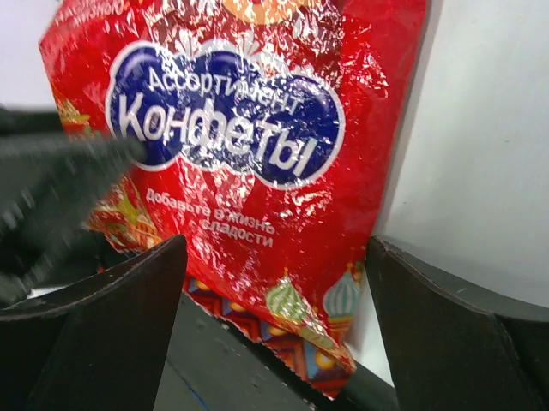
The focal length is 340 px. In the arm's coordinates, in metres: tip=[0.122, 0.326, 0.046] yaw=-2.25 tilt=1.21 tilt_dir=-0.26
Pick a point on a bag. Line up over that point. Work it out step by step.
Bag: at (262, 104)
Going straight down, the gripper lands at: (278, 245)
Gap right in the picture: about 0.006 m, after correcting for the viewing angle (in raw pixels, the point is left of the landing spot)
Gap up in the picture: about 0.059 m
Picture right, in the arm's axes = (cos(yaw), sin(yaw)) = (cos(-2.25), sin(-2.25)) = (-0.628, -0.778)
Picture up, in the arm's axes = (-sin(yaw), cos(yaw)) = (0.778, -0.628)
Move = gap right * picture right + gap up * picture up = 0.006 * (-0.628, -0.778) + 0.059 * (0.778, -0.628) = (0.042, -0.042) m
Target = tip + move = (0.122, 0.326) + (0.042, -0.042) = (0.164, 0.284) m
Length of the move = sqrt(0.042^2 + (-0.042)^2) = 0.059 m
Lined up before moving (within 0.02 m)? 0.059 >= 0.02, so no
